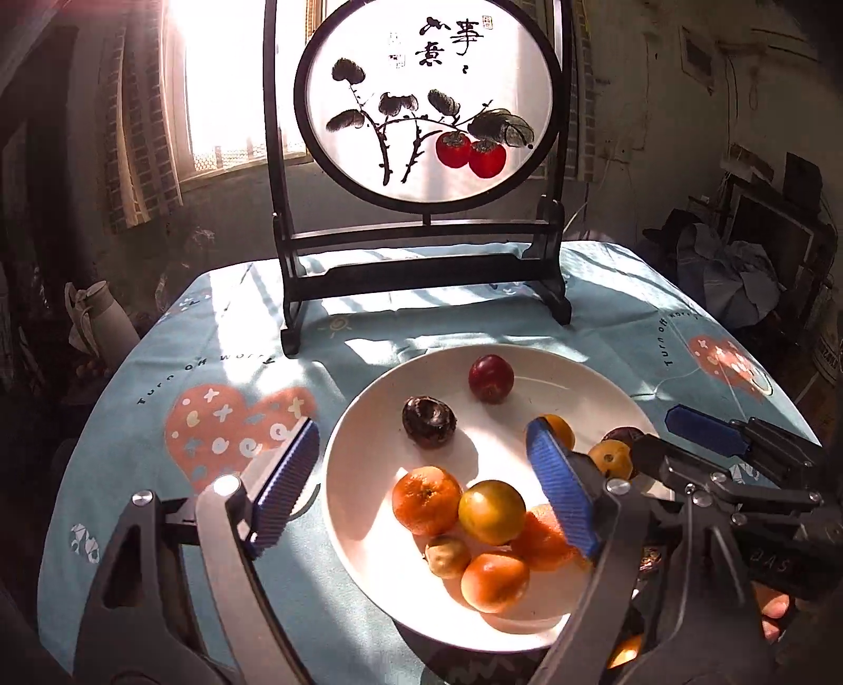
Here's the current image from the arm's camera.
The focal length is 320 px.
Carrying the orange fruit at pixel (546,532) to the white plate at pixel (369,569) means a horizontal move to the left in the frame.
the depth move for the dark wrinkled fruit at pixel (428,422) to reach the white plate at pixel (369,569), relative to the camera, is closer
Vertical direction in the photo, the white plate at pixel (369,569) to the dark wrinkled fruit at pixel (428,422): up.
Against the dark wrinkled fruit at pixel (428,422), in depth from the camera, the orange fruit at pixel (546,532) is closer.
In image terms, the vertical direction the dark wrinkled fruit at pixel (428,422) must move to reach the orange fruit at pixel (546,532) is down.
